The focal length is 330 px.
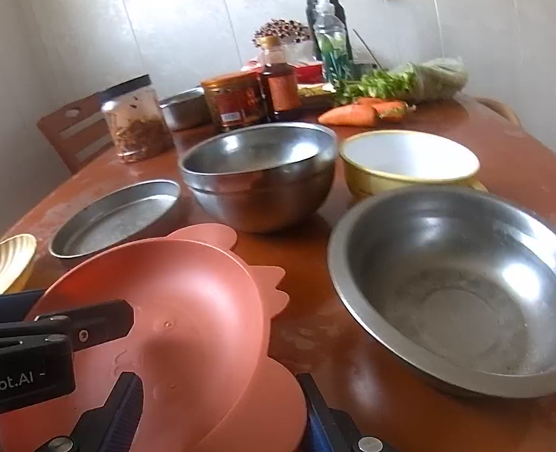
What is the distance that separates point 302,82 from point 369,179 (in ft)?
2.042

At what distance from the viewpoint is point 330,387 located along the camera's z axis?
0.448 ft

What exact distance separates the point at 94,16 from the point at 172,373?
155.2cm

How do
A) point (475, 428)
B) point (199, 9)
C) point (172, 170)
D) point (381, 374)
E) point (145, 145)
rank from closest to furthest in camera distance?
point (475, 428)
point (381, 374)
point (172, 170)
point (145, 145)
point (199, 9)

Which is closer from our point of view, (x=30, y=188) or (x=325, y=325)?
(x=325, y=325)

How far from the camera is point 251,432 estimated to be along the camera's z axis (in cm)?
8.1

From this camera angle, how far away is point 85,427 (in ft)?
0.211

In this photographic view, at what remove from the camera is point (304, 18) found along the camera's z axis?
1094mm

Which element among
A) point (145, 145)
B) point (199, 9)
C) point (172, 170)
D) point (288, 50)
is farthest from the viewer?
point (199, 9)

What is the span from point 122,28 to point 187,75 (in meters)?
0.371

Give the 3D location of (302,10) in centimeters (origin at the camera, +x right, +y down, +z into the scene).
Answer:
(12.9, -82.2, 107.8)

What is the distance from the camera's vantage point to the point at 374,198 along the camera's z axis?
0.188 meters

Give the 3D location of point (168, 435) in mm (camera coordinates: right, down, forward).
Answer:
(-39, 78, 102)

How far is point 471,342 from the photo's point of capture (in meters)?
0.144

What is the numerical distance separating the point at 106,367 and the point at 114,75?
146.8 cm

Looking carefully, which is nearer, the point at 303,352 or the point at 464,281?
the point at 303,352

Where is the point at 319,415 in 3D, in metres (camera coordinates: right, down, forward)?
(0.014, 0.052, 0.083)

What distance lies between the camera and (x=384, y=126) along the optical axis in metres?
0.476

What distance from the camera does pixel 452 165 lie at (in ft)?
0.837

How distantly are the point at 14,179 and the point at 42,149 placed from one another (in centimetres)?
22.2

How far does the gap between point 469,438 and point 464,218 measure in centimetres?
12.8

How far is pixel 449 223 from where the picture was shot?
0.190 m

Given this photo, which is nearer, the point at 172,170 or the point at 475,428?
the point at 475,428
